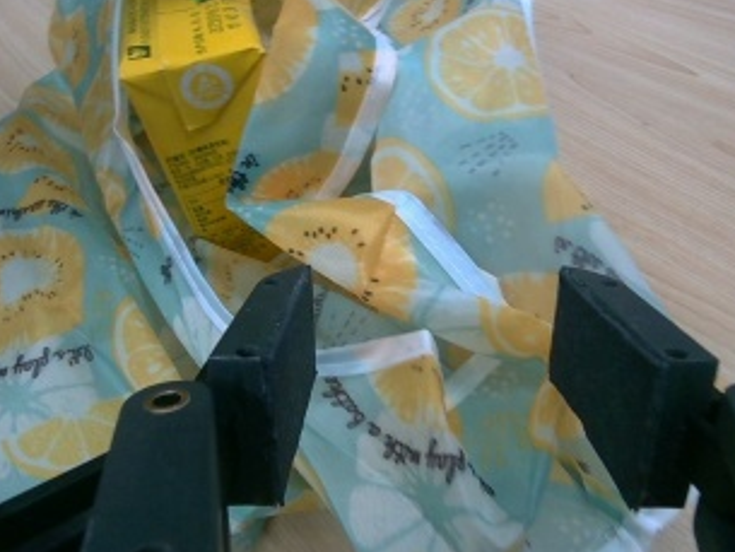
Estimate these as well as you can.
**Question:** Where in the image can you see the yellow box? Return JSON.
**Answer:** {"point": [196, 92]}

